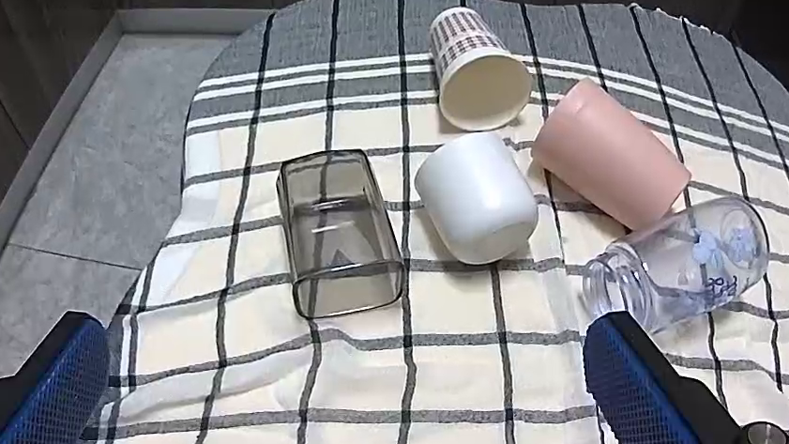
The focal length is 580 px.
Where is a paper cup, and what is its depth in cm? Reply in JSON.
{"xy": [477, 79], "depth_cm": 41.9}
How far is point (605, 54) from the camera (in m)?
0.505
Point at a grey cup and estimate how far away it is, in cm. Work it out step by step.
Location: (340, 235)
Edges: (286, 243), (390, 222)
Size in the image = √((390 - 286)² + (243 - 222)²) = 106 px
Actual size ≈ 7.2 cm
Depth = focal length × actual size / size in the image = 580 × 7.2 / 106 = 39.4 cm
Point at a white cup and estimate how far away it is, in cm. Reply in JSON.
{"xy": [477, 196], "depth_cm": 34.0}
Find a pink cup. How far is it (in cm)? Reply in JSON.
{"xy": [612, 148], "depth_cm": 35.9}
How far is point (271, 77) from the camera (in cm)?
49.9
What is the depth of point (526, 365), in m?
0.324
